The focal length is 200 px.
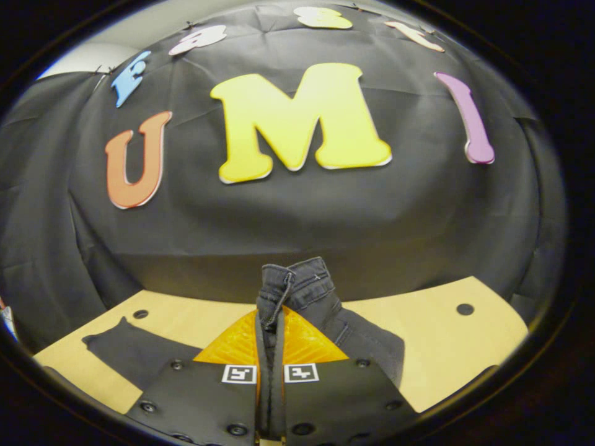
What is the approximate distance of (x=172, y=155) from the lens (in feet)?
1.32

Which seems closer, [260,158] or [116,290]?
[260,158]

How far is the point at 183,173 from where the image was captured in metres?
0.41

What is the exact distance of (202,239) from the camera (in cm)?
42.7

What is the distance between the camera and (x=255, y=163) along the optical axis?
391mm

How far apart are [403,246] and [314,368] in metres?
0.42

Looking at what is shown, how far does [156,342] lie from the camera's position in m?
0.29

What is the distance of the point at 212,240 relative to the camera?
426 millimetres

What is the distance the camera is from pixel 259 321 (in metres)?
0.11

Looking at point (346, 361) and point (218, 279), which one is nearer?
point (346, 361)

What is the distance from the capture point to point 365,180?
378 mm

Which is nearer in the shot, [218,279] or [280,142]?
[280,142]

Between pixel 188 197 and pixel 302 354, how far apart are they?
449 millimetres

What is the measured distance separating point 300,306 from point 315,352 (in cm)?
6.0

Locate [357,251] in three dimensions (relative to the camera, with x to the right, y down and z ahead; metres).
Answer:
(0.133, 0.068, 0.415)

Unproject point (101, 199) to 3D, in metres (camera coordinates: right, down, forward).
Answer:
(-0.672, -0.105, 0.432)

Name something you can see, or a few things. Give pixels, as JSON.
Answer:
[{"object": "jeans", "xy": [366, 347]}, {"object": "waist", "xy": [298, 285]}, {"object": "table", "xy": [428, 347]}]

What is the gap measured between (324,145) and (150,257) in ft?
1.85
